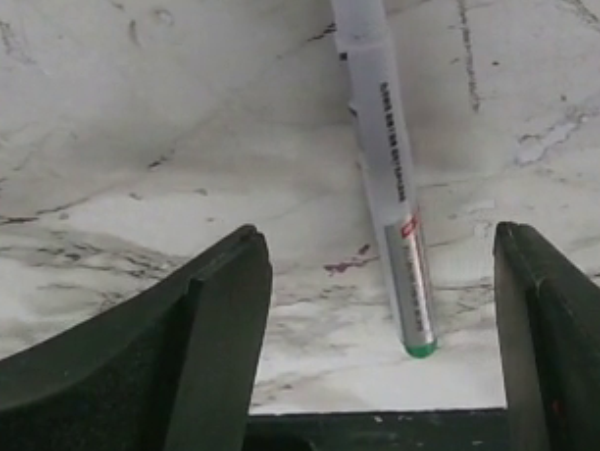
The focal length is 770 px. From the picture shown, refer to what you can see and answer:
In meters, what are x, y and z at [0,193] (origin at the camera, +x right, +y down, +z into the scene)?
(-0.064, -0.008, 0.178)

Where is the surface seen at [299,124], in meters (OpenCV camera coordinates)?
(0.000, -0.020, 0.154)

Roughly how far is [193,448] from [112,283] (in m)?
0.106

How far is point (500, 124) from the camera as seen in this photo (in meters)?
0.149

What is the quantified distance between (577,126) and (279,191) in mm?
65

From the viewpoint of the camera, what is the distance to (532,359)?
0.101 meters

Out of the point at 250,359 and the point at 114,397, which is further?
the point at 250,359

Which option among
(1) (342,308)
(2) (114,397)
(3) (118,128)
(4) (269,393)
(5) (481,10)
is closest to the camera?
(2) (114,397)

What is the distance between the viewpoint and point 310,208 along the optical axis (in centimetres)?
17.3

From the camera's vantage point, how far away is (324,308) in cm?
20.2

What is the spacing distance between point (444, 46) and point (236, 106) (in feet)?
0.140

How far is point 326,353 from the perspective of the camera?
0.719ft

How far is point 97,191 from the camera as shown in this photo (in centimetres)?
17.5

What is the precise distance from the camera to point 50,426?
0.064 meters

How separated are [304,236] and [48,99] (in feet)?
0.204

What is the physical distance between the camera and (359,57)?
0.129 meters

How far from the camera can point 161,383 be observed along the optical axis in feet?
0.293

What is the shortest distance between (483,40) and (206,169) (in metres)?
0.065

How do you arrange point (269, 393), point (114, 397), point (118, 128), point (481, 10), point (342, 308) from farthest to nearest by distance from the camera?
point (269, 393)
point (342, 308)
point (118, 128)
point (481, 10)
point (114, 397)

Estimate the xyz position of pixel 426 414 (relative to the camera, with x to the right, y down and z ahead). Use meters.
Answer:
(0.040, 0.059, 0.244)

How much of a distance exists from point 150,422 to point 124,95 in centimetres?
8.3

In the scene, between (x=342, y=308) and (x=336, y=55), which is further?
(x=342, y=308)

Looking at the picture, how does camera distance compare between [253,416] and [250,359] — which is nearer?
[250,359]
